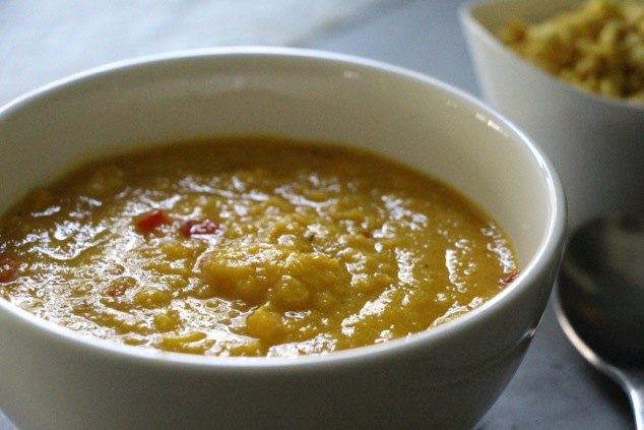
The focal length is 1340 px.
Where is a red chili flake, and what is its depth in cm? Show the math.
Location: (199, 228)
Edge pixels: (179, 229), (220, 227)
Apparent size = sqrt((220 - 179)^2 + (229 - 227)^2) = 41 px
Physical size ≈ 1.1 cm
Distance = focal length * physical size / apparent size = 1340 * 1.1 / 41 = 36.0 cm
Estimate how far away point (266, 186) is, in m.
0.360
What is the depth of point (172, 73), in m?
0.368
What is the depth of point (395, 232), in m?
0.342
